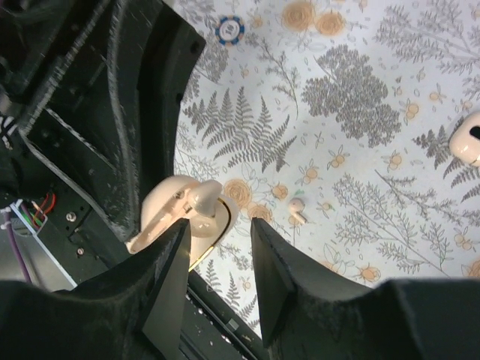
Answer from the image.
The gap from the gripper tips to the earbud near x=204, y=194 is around 0.018 metres.
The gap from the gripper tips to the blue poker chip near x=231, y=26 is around 0.361 metres.
